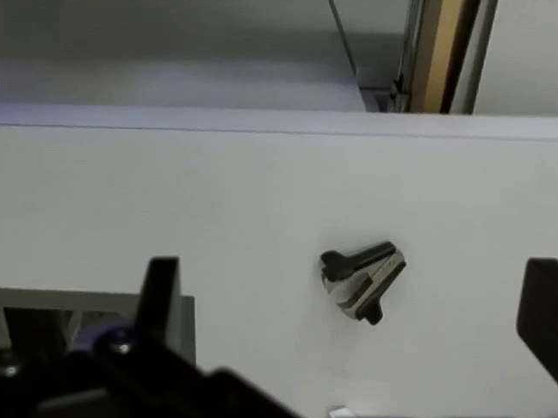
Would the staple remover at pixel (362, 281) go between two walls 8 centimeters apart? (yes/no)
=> yes
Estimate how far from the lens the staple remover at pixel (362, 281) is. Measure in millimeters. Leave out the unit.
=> 422
